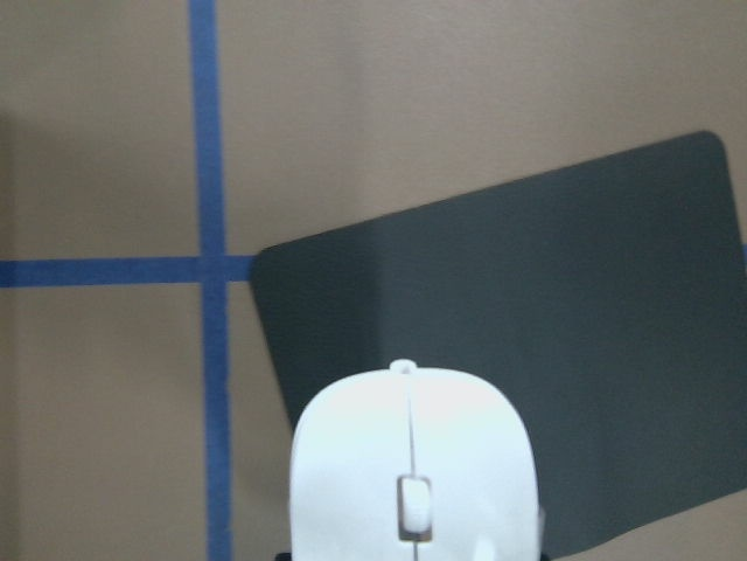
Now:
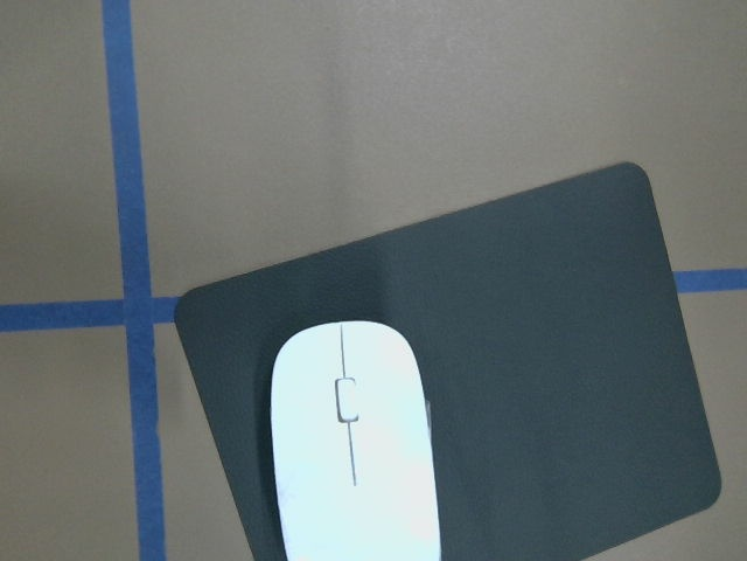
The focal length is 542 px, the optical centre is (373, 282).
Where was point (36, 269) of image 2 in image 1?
[115, 224]
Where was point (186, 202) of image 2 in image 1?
[262, 162]
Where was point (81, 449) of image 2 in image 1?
[154, 402]
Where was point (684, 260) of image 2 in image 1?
out of view
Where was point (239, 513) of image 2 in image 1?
hidden
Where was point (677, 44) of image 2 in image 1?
out of view
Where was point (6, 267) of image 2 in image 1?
[86, 220]
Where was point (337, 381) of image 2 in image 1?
moved
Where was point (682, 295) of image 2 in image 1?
out of view
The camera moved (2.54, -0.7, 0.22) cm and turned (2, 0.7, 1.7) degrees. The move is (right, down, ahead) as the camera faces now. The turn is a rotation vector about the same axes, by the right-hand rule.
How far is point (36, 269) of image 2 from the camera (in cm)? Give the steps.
Match in image 1: (115, 224)
Lens distortion: small
Without the rotation = (115, 224) rotated by (-2, -0.7, -1.7) degrees = (106, 251)
Parallax in x = 106 − 36 = 70 px
Pixels from centre = 106 − 373 = -267 px
Depth = (focal length × move right − pixels from centre × move ahead) / parallax = (542 × 2.54 − (-267) × 0.22) / 70 = (1376.68 − (-58.74)) / 70 = 1435.42 / 70 = 20.5 cm
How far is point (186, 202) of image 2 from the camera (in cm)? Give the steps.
Match in image 1: (262, 162)
Lens distortion: small
Without the rotation = (262, 162) rotated by (-2, -0.7, -1.7) degrees = (253, 185)
Parallax in x = 253 − 186 = 67 px
Pixels from centre = 253 − 373 = -120 px
Depth = (focal length × move right − pixels from centre × move ahead) / parallax = (542 × 2.54 − (-120) × 0.22) / 67 = (1376.68 − (-26.4)) / 67 = 1403.08 / 67 = 20.9 cm
